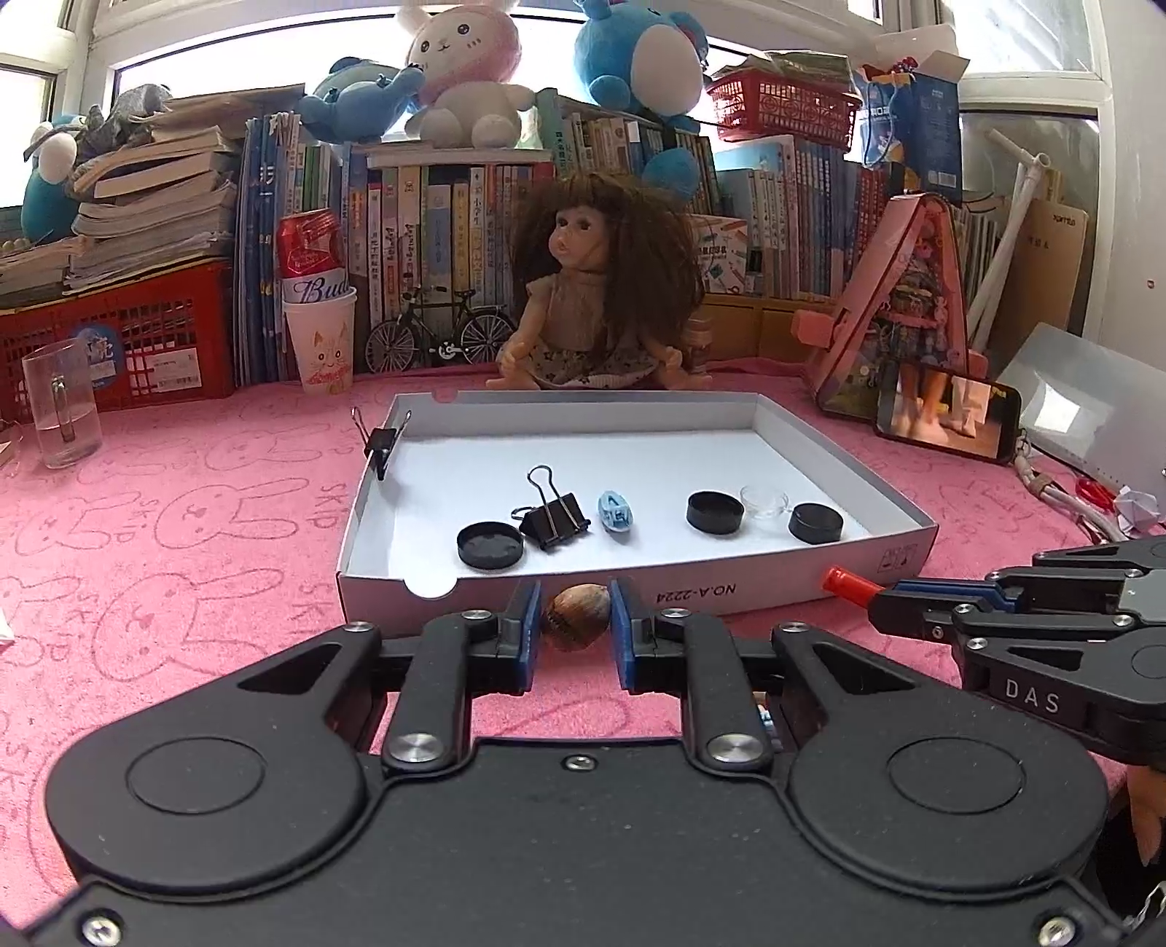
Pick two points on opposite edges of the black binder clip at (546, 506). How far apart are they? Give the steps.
Real span ≈ 3.3 cm
Endpoints: (519, 524), (569, 493)
Span in pixels = sqrt((569 - 519)^2 + (524 - 493)^2) = 59 px
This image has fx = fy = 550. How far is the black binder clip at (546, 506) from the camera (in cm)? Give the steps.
Depth = focal length * real span / span in pixels = 550 * 3.3 / 59 = 30.8 cm
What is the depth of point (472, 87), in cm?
53.7
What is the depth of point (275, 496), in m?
0.311
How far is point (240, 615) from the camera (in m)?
0.209
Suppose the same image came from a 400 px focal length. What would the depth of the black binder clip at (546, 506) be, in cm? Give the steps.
Depth = focal length * real span / span in pixels = 400 * 3.3 / 59 = 22.4 cm
